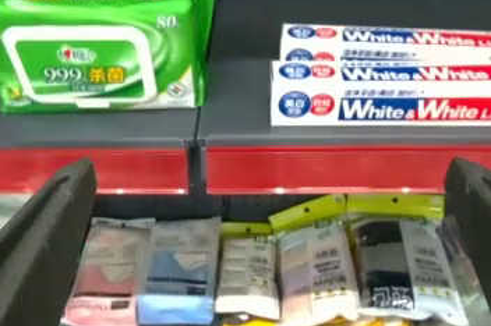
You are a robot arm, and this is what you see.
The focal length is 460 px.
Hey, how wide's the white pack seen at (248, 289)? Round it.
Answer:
9 cm
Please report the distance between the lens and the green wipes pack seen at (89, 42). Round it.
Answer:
35 cm
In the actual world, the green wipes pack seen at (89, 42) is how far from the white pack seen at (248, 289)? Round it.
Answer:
47 cm
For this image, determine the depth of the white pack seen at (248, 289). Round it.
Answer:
72 cm
